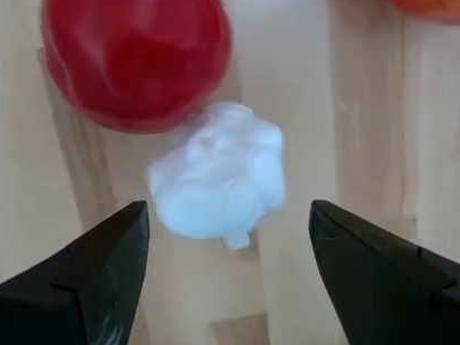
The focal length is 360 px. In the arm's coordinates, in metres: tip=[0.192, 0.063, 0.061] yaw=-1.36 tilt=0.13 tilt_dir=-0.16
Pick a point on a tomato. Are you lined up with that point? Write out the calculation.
Tomato: pixel (137, 36)
Where the gripper would land: (227, 198)
Error right in the picture ≈ -0.029 m
Error up in the picture ≈ 0.053 m
Picture right, in the arm's axes = (cos(yaw), sin(yaw)) = (cos(-1.36), sin(-1.36)) = (0.209, -0.978)
Picture up, in the arm's axes = (-sin(yaw), cos(yaw)) = (0.978, 0.209)
Move = error right × picture right + error up × picture up = -0.029 × (0.209, -0.978) + 0.053 × (0.978, 0.209) = (0.046, 0.039) m
Goal = tip + move = (0.192, 0.063) + (0.046, 0.039) = (0.238, 0.102) m
Length of the move = √(0.046² + 0.039²) = 0.060 m
Lined up (within 0.02 m)? 0.060 ≥ 0.02, so no
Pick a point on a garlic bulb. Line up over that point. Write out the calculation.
Garlic bulb: pixel (217, 172)
Where the gripper would land: (227, 198)
Error right in the picture ≈ -0.003 m
Error up in the picture ≈ 0.009 m
Picture right, in the arm's axes = (cos(yaw), sin(yaw)) = (cos(-1.36), sin(-1.36)) = (0.209, -0.978)
Picture up, in the arm's axes = (-sin(yaw), cos(yaw)) = (0.978, 0.209)
Move = error right × picture right + error up × picture up = -0.003 × (0.209, -0.978) + 0.009 × (0.978, 0.209) = (0.008, 0.005) m
Goal = tip + move = (0.192, 0.063) + (0.008, 0.005) = (0.200, 0.068) m
Length of the move = √(0.008² + 0.005²) = 0.009 m
Lined up before moving (within 0.02 m)? 0.009 < 0.02, so yes
